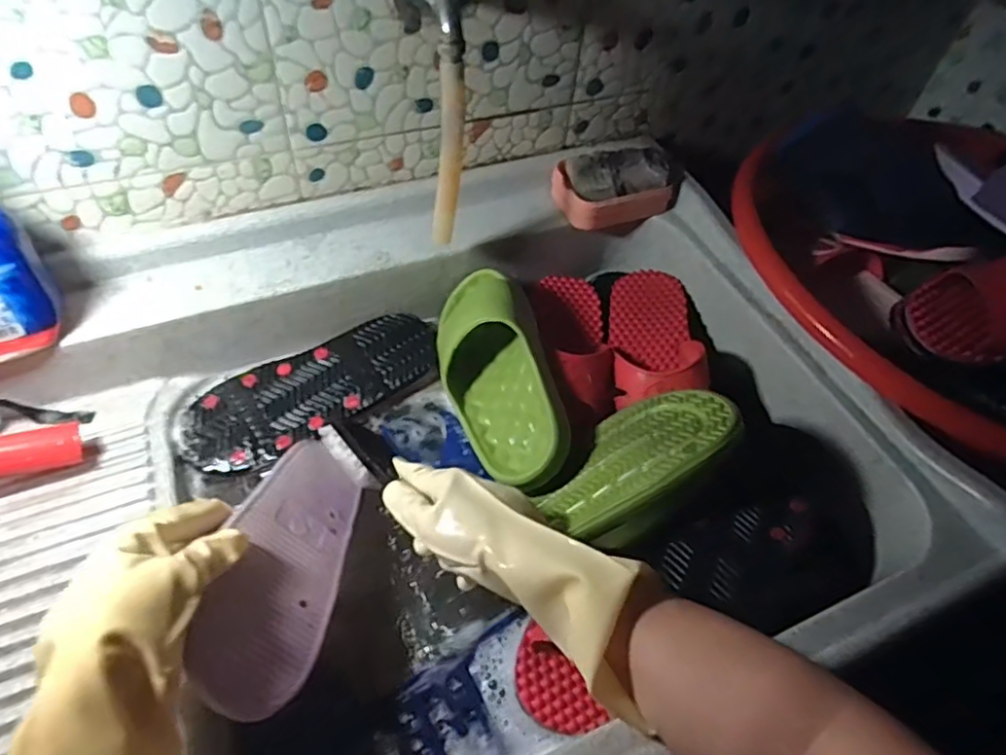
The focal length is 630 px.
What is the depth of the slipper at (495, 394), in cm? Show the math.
Edges: (466, 277), (539, 491)
True size across the view ≈ 21.2 cm
Size in pixels = √((539 − 466)² + (491 − 277)²) = 226 px
Depth = focal length × true size ÷ size in pixels = 630 × 21.2 ÷ 226 = 59.1 cm
